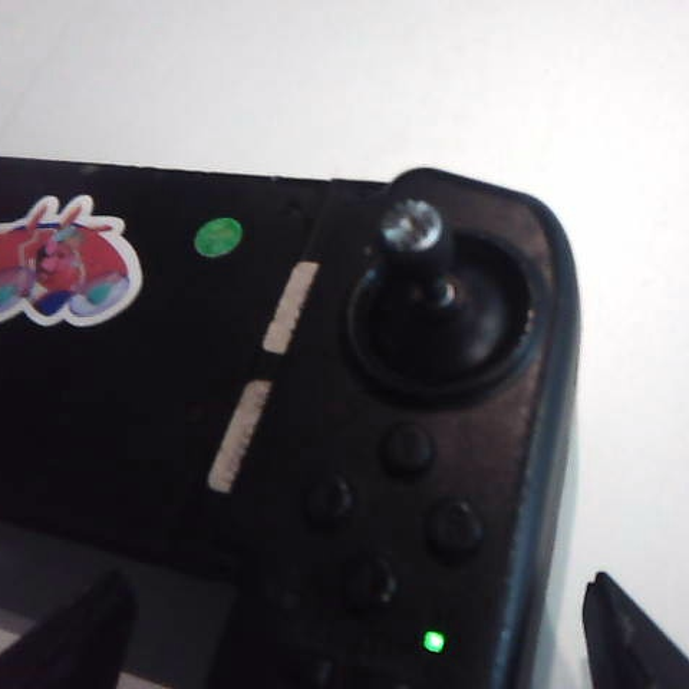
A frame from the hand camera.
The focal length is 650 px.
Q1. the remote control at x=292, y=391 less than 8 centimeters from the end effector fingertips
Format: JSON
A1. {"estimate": true}

